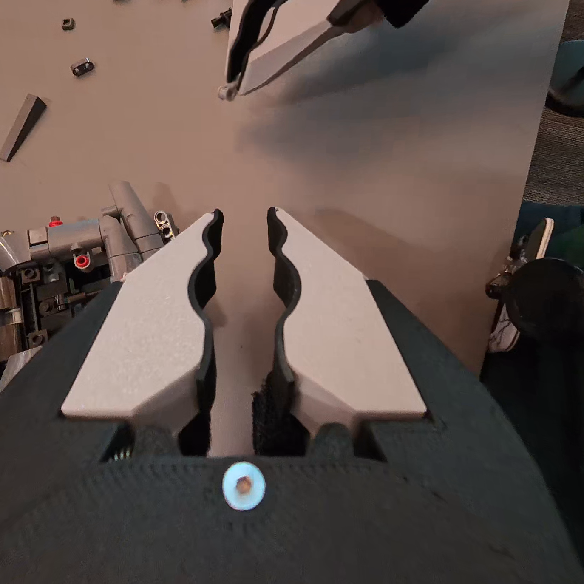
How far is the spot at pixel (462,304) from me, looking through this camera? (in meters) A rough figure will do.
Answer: approximately 0.20 meters
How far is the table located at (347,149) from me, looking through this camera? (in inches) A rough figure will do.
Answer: approximately 8 inches
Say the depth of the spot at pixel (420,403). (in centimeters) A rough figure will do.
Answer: approximately 7 centimeters
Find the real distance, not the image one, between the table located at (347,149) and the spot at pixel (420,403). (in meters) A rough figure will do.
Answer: approximately 0.17 meters
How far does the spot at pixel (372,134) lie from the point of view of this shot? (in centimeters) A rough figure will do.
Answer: approximately 21 centimeters
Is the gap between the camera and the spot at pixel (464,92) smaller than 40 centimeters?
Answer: yes
